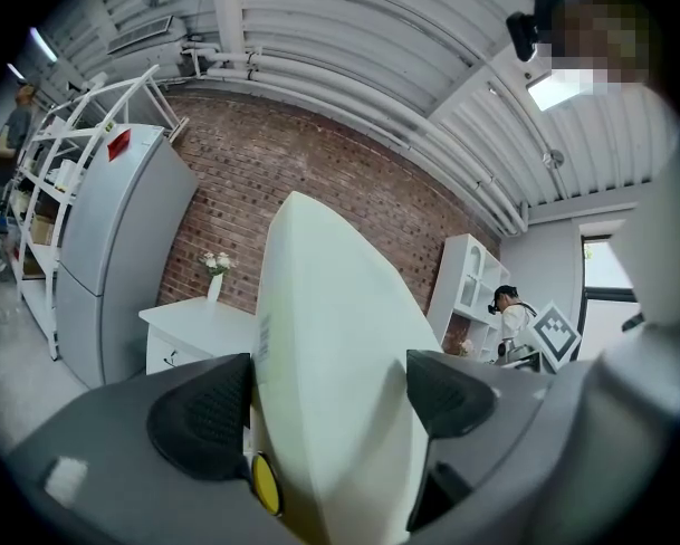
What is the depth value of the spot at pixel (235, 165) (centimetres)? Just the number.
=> 105.2
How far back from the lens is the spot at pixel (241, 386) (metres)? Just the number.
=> 0.067
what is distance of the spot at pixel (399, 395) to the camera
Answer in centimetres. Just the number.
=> 8.3
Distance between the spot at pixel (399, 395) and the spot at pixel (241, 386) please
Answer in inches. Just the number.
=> 3.4
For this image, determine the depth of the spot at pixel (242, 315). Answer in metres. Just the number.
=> 0.992
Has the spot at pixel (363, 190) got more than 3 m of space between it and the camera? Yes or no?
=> No.
